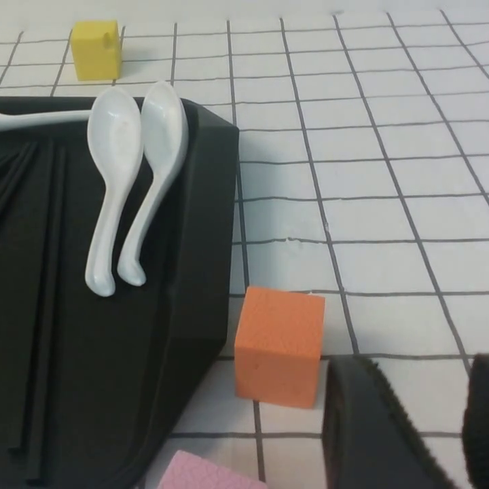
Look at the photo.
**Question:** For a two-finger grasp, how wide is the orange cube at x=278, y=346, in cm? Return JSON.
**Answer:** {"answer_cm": 3.7}

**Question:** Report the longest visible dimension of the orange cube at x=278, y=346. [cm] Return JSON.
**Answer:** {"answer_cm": 5.4}

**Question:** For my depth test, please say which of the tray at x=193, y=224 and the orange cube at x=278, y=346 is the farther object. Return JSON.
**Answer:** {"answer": "tray"}

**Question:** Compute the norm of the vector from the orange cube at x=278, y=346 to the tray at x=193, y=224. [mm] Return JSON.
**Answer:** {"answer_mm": 108}

